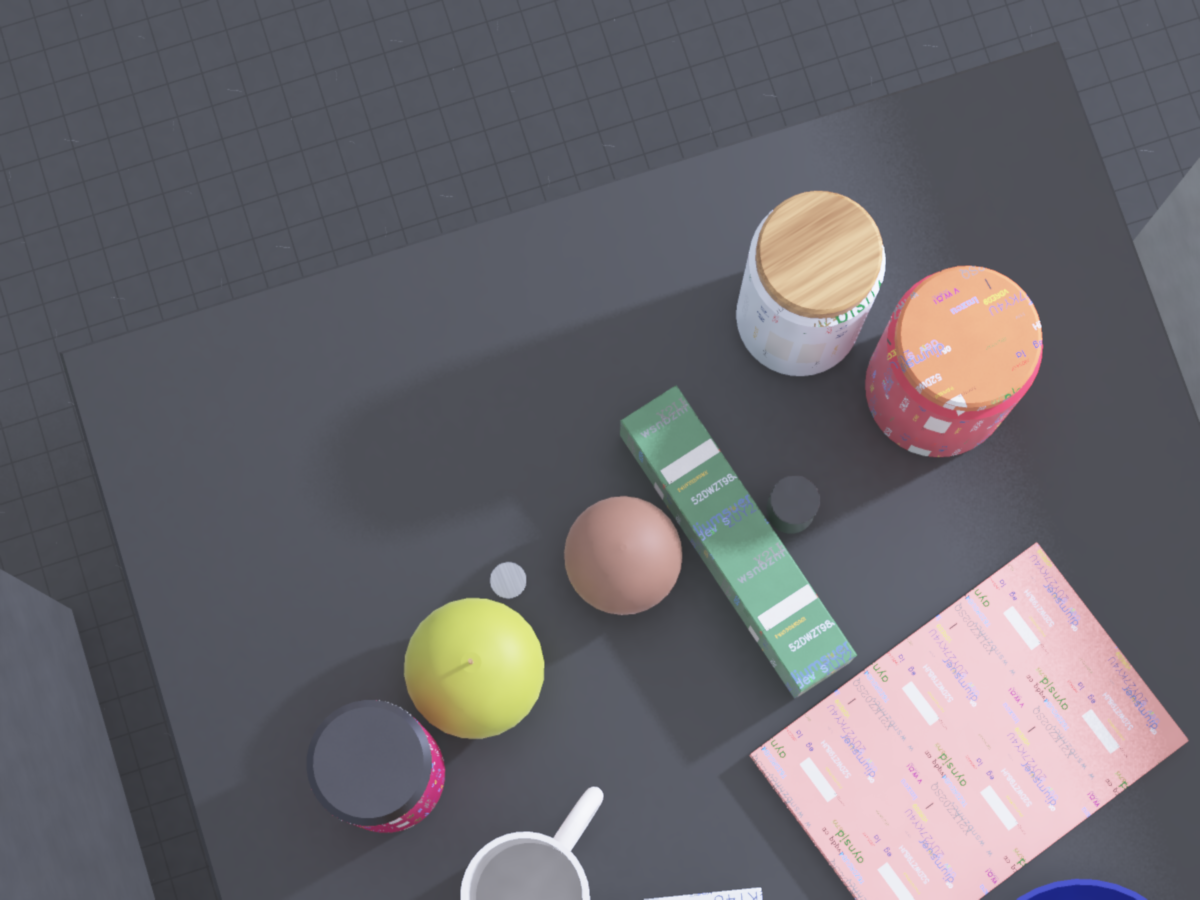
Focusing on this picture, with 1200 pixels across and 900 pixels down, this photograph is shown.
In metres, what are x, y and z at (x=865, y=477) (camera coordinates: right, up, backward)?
(0.154, -0.016, -1.499)

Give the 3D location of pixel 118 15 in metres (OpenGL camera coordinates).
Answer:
(-0.469, 0.423, -2.510)

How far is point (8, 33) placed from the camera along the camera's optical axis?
2507 millimetres

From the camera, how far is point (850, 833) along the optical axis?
4.754ft

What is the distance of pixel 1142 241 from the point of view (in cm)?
227.7

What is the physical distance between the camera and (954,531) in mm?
1493

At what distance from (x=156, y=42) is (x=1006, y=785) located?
1373 mm

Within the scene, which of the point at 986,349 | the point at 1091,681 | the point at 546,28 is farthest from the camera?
the point at 546,28

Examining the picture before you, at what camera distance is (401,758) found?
1.349m

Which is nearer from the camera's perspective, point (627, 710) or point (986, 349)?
point (986, 349)

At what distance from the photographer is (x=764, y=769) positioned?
57.30 inches

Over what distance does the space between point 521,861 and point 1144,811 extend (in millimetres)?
355

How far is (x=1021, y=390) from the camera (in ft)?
4.535

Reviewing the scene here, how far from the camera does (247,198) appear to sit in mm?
2478

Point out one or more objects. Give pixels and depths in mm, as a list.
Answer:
- can (375, 767): 1348 mm
- box (736, 542): 1444 mm

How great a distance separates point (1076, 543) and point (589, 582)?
0.946 ft

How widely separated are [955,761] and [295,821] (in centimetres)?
37.6

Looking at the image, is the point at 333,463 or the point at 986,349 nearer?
the point at 986,349
